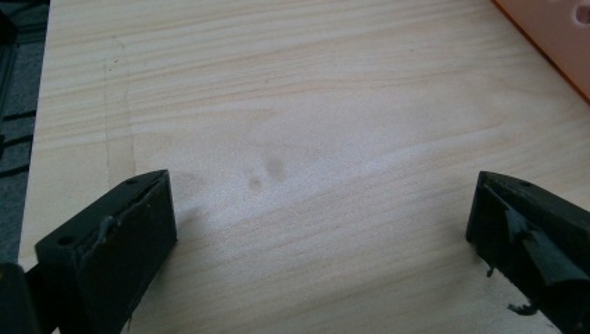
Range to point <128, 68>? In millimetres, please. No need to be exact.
About 127 mm
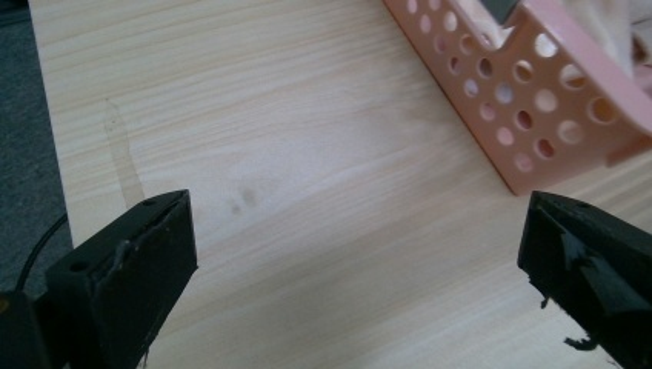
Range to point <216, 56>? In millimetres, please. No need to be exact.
About 196 mm
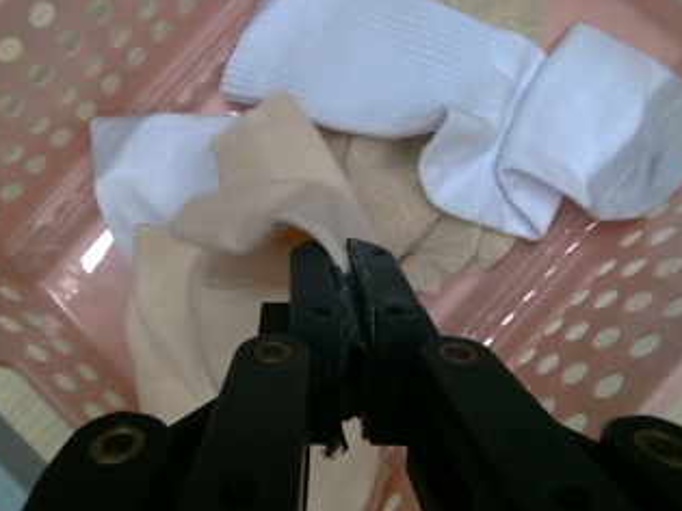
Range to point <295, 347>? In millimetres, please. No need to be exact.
About 74 mm
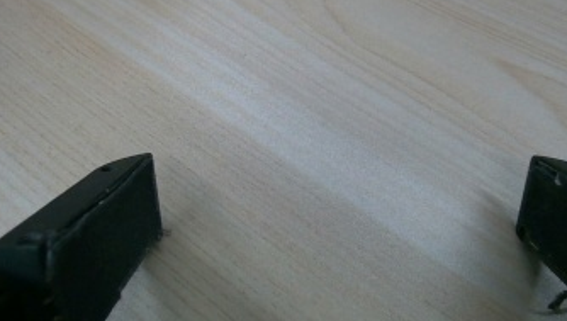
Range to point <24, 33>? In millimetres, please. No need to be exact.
About 166 mm
